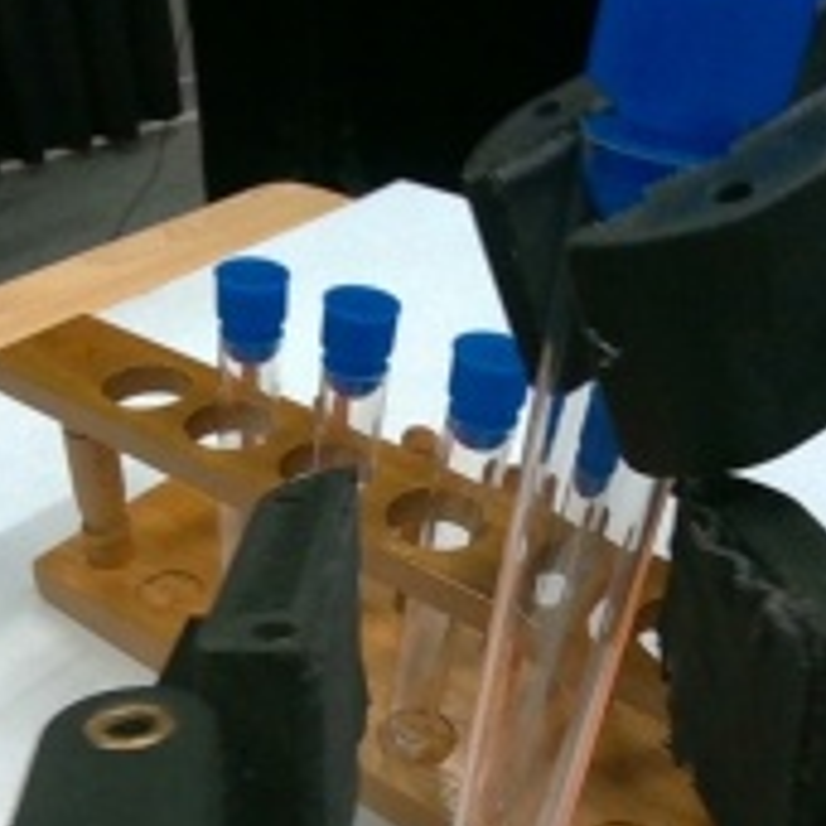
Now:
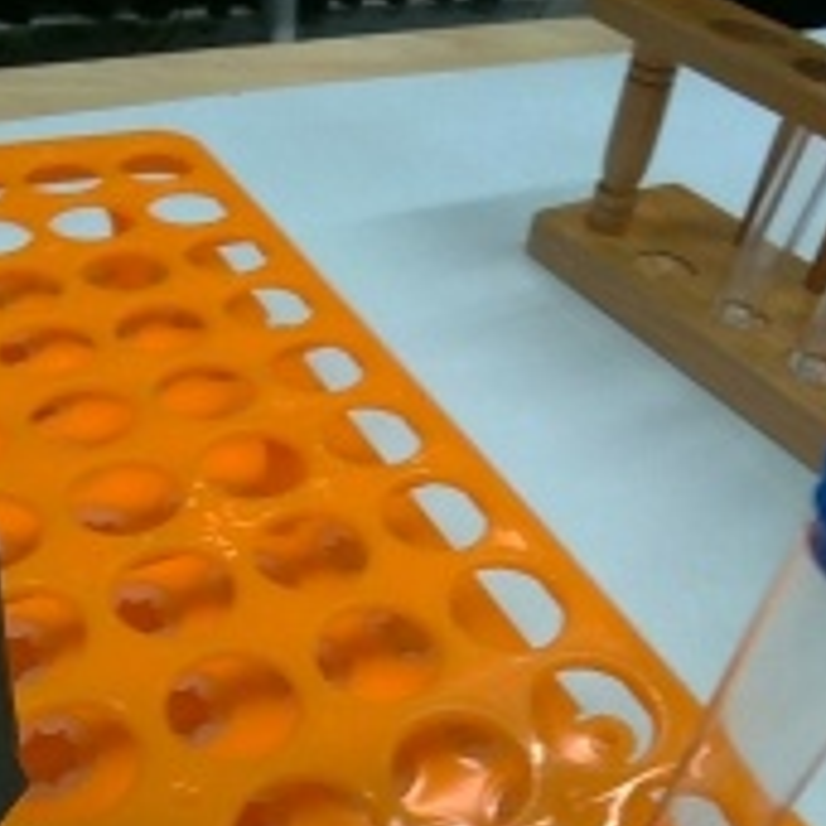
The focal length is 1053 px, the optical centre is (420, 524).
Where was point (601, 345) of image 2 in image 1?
hidden
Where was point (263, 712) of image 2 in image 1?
out of view
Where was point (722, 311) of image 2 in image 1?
hidden
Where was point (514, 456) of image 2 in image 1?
out of view
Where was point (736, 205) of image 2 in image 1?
hidden
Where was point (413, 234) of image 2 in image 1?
out of view
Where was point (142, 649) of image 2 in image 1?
out of view
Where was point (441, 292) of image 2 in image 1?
out of view
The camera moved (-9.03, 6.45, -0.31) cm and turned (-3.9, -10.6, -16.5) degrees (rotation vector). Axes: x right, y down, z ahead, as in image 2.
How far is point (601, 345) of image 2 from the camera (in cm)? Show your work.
In image 1: hidden, so can't triangulate
Depth by eye ≈ 31.3 cm
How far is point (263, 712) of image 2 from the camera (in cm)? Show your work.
In image 1: out of view, so can't triangulate
Depth by eye ≈ 14.6 cm
